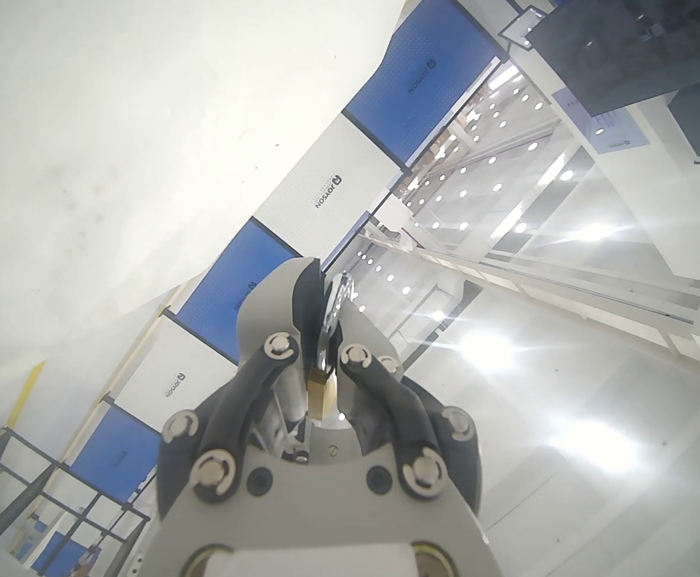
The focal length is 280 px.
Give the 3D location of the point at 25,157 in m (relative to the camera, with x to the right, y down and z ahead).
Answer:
(-0.134, -0.055, 0.098)

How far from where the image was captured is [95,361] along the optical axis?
2.553m

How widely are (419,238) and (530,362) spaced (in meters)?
3.563

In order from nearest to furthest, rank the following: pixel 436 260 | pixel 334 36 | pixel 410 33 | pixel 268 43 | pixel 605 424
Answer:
pixel 268 43 → pixel 334 36 → pixel 410 33 → pixel 605 424 → pixel 436 260

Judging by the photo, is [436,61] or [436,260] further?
[436,260]

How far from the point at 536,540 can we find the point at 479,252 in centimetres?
443.4

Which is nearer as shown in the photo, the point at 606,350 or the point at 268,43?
the point at 268,43

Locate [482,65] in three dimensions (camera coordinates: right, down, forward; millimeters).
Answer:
(1357, -2286, 2845)

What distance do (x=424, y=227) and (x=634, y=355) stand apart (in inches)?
175.23

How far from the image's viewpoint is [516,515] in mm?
3877

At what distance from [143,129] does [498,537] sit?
18.639 ft

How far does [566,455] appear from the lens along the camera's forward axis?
3.650m

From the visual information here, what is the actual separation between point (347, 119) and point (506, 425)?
4.662 meters

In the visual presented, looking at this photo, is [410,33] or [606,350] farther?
[606,350]

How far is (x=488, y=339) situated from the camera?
481.1 cm

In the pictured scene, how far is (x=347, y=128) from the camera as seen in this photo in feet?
9.940

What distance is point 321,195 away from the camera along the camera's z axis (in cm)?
318.3

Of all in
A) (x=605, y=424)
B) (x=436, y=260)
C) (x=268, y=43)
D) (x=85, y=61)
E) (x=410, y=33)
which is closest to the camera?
(x=85, y=61)

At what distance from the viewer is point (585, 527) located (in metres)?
3.311

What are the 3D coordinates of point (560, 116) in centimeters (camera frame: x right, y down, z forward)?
(219.5, -178.9, 291.9)

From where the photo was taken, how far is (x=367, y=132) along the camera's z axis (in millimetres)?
3042

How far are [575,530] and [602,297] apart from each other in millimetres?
2922

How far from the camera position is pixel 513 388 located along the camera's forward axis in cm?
428.4
